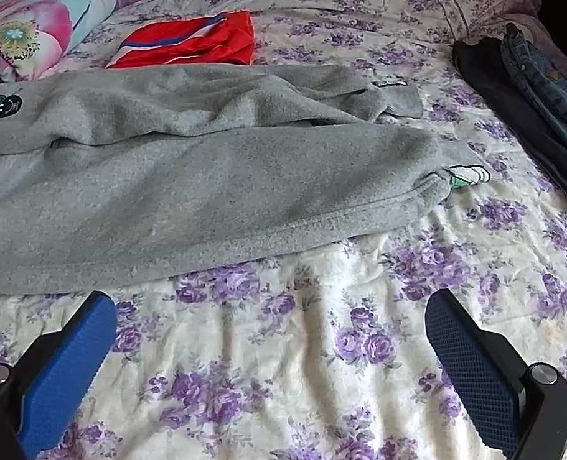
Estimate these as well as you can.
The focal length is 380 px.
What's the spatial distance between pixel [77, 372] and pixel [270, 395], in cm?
13.3 centimetres
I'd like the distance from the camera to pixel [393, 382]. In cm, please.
20.7 centimetres
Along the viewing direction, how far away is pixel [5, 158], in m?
0.310 metres
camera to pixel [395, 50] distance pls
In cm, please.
57.8 centimetres
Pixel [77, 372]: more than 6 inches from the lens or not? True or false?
False
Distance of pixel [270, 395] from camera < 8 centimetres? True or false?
False
